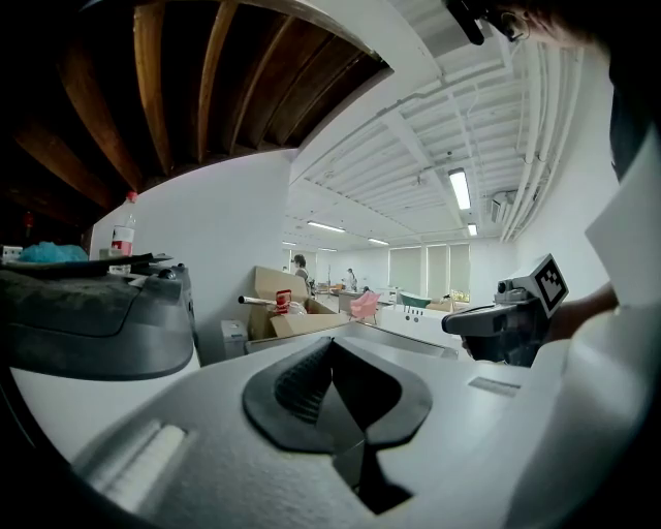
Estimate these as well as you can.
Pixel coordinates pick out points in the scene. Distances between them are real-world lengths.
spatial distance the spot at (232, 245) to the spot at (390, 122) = 6 ft.
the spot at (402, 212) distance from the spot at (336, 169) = 7 ft.
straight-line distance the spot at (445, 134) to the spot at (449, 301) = 14 ft.
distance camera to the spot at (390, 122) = 3 ft.
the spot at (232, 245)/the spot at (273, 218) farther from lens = The spot at (273, 218).
